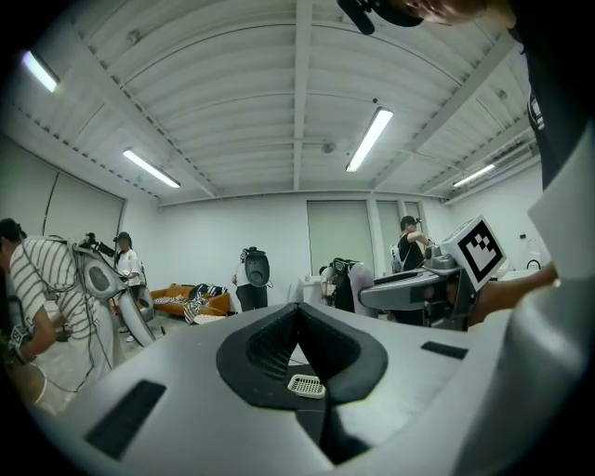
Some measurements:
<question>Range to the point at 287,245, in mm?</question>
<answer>3096 millimetres</answer>
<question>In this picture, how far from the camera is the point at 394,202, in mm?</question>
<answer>3541 millimetres</answer>
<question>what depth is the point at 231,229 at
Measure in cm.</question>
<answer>312.7 centimetres</answer>
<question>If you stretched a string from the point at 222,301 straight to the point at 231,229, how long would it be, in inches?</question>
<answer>64.0 inches</answer>
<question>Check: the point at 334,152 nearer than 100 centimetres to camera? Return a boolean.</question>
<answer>False</answer>
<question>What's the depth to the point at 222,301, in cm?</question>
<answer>257.4 centimetres</answer>
